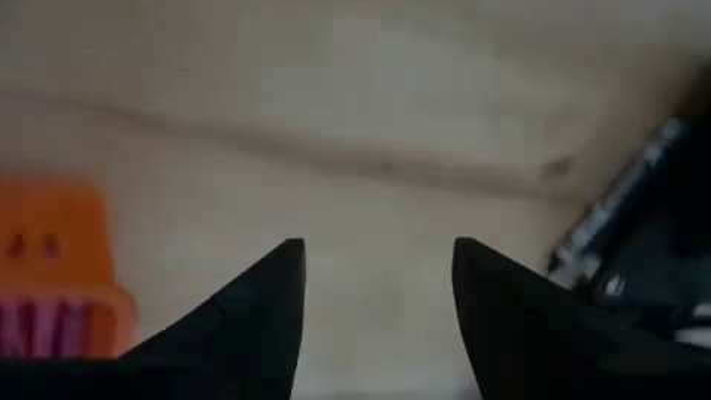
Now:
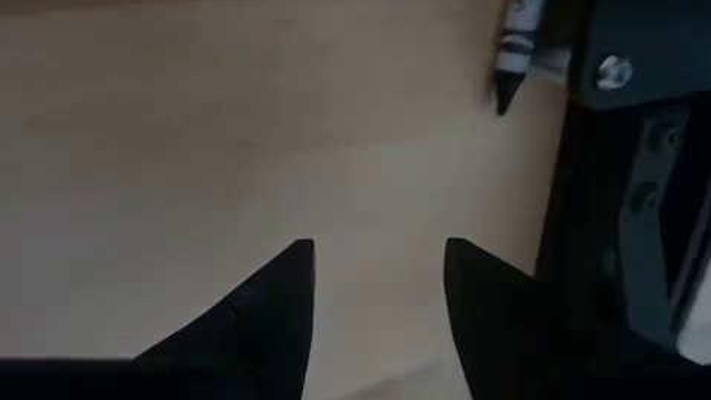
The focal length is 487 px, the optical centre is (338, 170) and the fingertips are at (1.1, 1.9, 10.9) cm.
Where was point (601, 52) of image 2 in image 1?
[614, 271]
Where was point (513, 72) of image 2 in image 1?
[562, 260]
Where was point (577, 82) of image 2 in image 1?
[595, 285]
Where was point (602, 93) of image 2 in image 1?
[605, 296]
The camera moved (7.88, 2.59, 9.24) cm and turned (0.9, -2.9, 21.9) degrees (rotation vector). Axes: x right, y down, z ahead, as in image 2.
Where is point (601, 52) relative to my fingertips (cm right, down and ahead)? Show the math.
Match in image 1: (614, 271)
Lens distortion: small
Without the rotation = (614, 271) rotated by (-0.9, 2.9, -21.9) degrees = (668, 163)
Parallax in y = 163 − 52 = 111 px
Pixels from centre = 163 − 170 = -7 px
Depth = (focal length × move down − pixels from centre × move ahead) / parallax = (487 × 2.59 − (-7) × 9.24) / 111 = (1261.33 − (-64.68)) / 111 = 1326.01 / 111 = 11.9 cm
Right of the camera = (x − centre x) × depth / focal length = (601 − 338) × 11.9 / 487 = 6.4 cm
Down from the camera = (y − centre y) × depth / focal length = (52 − 170) × 11.9 / 487 = -2.9 cm
Offset = (right, down, depth) − fingertips = (6.4, -2.9, 11.9) − (1.1, 1.9, 10.9) = (5.3, -4.8, 1.0) cm
Between the fingers? no
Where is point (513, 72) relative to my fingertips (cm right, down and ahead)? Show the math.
Match in image 1: (562, 260)
Lens distortion: small
Without the rotation = (562, 260) rotated by (-0.9, 2.9, -21.9) degrees = (612, 173)
Parallax in y = 173 − 72 = 101 px
Pixels from centre = 173 − 170 = 3 px
Depth = (focal length × move down − pixels from centre × move ahead) / parallax = (487 × 2.59 − 3 × 9.24) / 101 = (1261.33 − 27.72) / 101 = 1233.61 / 101 = 12.2 cm
Right of the camera = (x − centre x) × depth / focal length = (513 − 338) × 12.2 / 487 = 4.4 cm
Down from the camera = (y − centre y) × depth / focal length = (72 − 170) × 12.2 / 487 = -2.5 cm
Offset = (right, down, depth) − fingertips = (4.4, -2.5, 12.2) − (1.1, 1.9, 10.9) = (3.3, -4.4, 1.3) cm
Between the fingers? no
